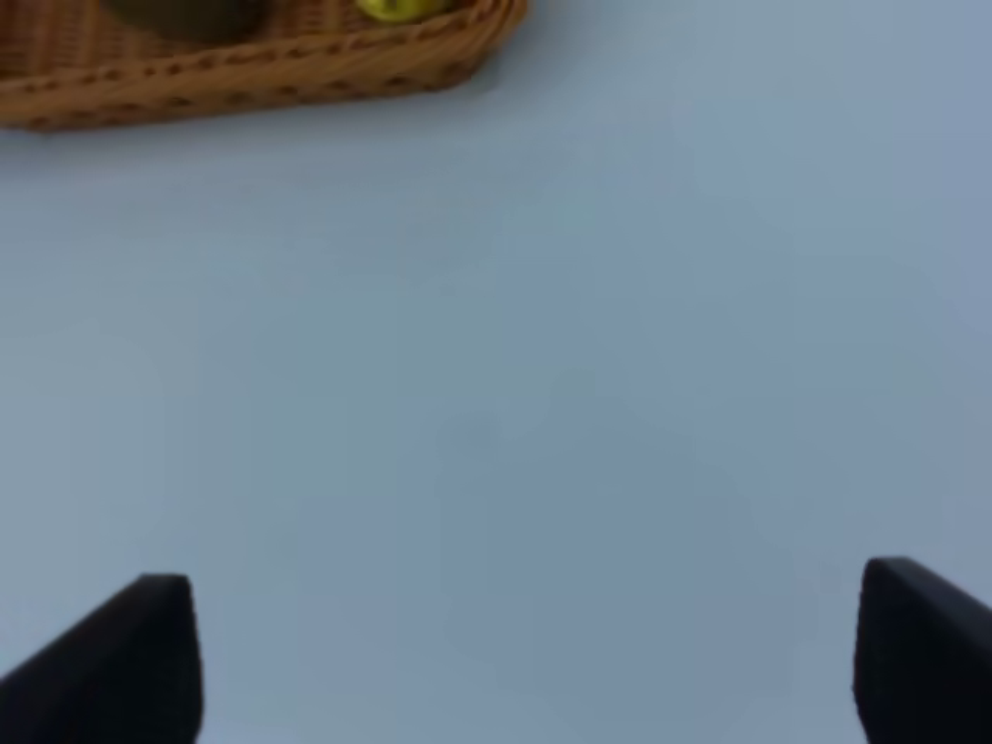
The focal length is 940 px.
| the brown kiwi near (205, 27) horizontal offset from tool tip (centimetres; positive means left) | 12 |
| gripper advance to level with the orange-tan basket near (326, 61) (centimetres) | 28 |
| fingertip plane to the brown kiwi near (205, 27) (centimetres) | 33 |
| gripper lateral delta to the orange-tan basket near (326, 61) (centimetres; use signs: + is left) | 6 |
